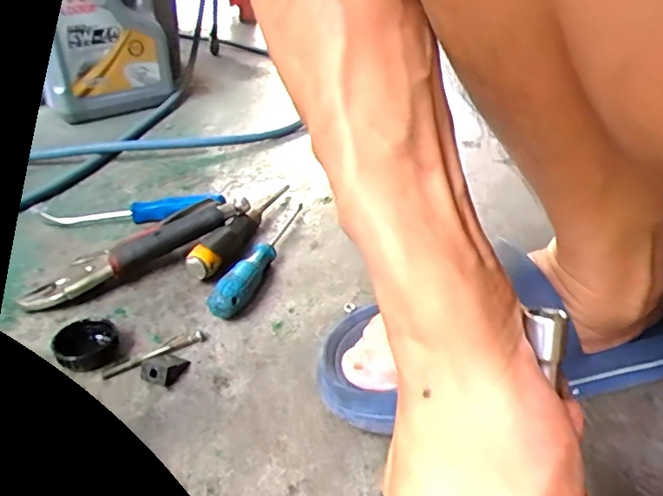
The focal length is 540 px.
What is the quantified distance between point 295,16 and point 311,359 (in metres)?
0.26

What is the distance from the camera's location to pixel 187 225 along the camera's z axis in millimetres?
511

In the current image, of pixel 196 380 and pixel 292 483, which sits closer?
pixel 292 483

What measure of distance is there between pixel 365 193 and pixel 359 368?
0.19 metres

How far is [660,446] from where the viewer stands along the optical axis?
1.076 feet

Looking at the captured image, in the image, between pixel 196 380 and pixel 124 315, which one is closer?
pixel 196 380

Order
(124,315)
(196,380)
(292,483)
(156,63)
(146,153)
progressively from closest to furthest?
(292,483) < (196,380) < (124,315) < (146,153) < (156,63)

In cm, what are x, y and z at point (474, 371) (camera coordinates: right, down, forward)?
(4.4, 3.8, 16.6)

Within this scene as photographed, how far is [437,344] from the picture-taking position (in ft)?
0.56

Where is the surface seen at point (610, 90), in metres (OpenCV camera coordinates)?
(0.088, -0.050, 0.170)

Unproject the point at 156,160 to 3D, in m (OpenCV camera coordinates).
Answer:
(-0.238, -0.119, 0.731)

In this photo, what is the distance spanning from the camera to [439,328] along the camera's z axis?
0.17 metres

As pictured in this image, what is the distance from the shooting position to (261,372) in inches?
15.41

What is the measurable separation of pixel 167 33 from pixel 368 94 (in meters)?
0.93

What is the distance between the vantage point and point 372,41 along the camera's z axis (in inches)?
7.51

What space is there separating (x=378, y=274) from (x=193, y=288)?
0.33 m

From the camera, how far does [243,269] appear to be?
45.7 centimetres

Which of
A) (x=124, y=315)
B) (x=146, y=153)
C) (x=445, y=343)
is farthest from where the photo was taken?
(x=146, y=153)

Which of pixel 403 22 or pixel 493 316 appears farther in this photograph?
pixel 403 22

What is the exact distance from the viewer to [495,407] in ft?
0.54

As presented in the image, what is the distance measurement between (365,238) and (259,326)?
26.9 centimetres

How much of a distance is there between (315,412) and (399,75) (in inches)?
9.46

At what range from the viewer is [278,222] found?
575 millimetres
